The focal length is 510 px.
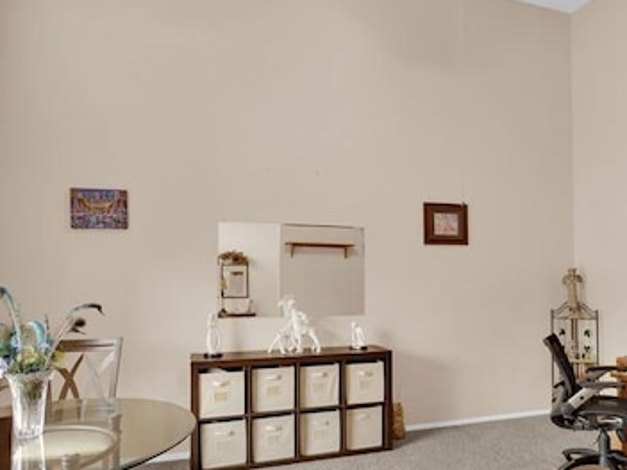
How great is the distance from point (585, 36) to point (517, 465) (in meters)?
3.95

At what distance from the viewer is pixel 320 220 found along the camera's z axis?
4.13 m

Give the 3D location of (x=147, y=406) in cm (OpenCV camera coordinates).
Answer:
(-74, 78, 232)

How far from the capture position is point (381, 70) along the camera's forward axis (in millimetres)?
4408

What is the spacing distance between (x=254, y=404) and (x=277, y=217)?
1427 mm

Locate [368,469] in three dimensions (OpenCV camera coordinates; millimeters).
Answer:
(376, 1577, 3285)

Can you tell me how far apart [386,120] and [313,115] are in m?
0.64

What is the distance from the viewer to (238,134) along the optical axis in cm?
403

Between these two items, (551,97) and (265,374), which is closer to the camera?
(265,374)

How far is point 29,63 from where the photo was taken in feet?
12.2

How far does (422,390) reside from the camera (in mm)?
4195

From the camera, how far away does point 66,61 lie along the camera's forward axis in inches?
149

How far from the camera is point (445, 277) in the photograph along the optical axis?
436 cm

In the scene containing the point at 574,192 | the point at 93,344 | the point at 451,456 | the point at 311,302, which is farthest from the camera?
the point at 574,192

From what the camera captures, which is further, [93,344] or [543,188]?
[543,188]

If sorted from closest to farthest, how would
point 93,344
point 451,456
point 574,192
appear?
point 93,344 → point 451,456 → point 574,192

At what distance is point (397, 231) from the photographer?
169 inches

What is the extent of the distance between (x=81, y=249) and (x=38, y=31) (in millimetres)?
1488

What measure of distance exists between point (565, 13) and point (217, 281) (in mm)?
4177

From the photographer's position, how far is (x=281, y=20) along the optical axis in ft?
13.9

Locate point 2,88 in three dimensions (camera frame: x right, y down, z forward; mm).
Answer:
(-2019, -940, 3647)

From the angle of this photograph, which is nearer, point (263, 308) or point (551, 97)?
point (263, 308)

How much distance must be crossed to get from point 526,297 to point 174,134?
3.32 metres
